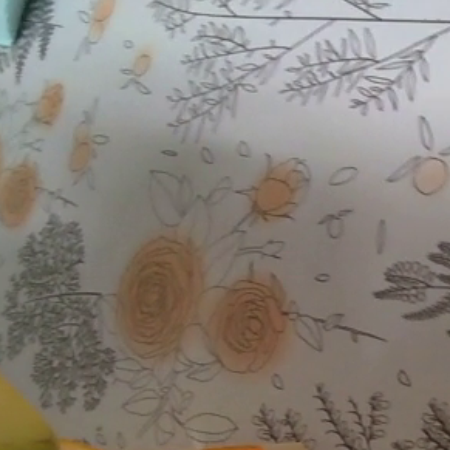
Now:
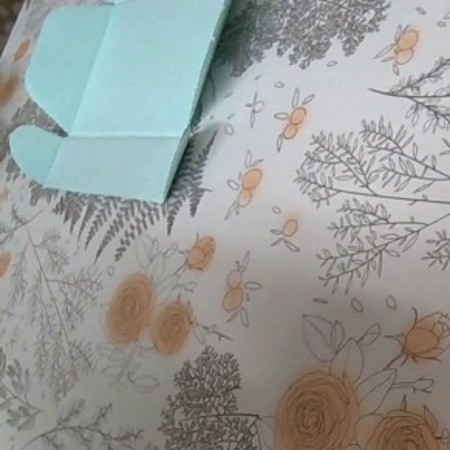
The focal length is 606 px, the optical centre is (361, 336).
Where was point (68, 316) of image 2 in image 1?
out of view
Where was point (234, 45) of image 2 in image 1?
out of view
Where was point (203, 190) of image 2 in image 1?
[53, 27]
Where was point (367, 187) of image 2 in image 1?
[226, 7]
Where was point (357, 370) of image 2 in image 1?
[204, 234]
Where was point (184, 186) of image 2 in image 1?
[34, 23]
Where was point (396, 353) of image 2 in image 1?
[246, 211]
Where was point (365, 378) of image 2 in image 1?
[211, 243]
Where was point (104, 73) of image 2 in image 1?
out of view
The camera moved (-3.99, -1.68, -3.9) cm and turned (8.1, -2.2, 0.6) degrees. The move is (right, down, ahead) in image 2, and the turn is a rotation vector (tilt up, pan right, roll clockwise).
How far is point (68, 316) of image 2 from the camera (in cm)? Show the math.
In image 1: out of view, so can't triangulate
Depth by eye: about 36.0 cm
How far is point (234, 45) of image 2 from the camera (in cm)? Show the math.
In image 1: out of view, so can't triangulate
Depth by eye: about 33.4 cm
